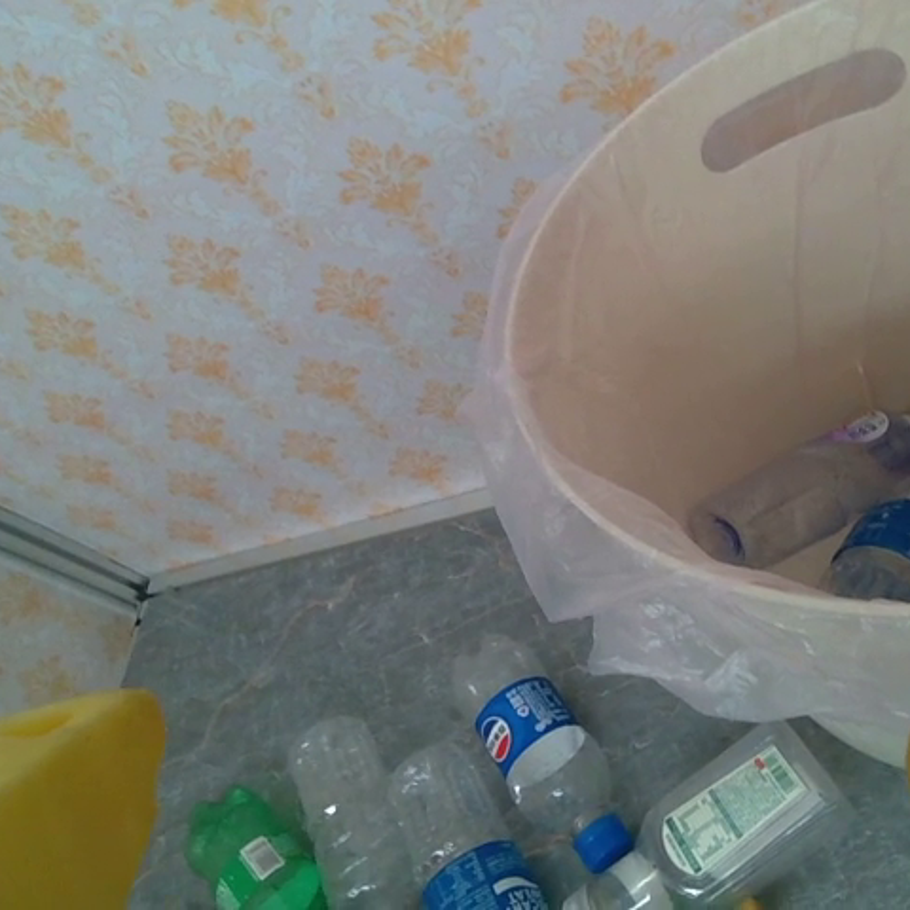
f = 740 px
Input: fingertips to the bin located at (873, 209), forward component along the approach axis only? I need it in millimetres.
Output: 311 mm
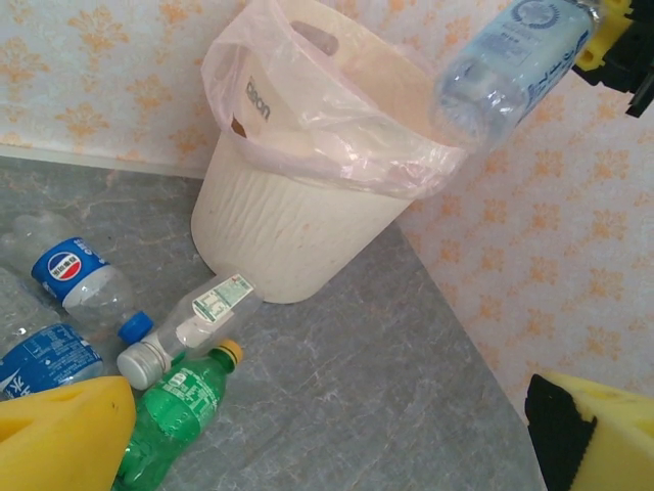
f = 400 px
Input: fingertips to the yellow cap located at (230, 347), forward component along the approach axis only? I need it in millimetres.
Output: 259 mm
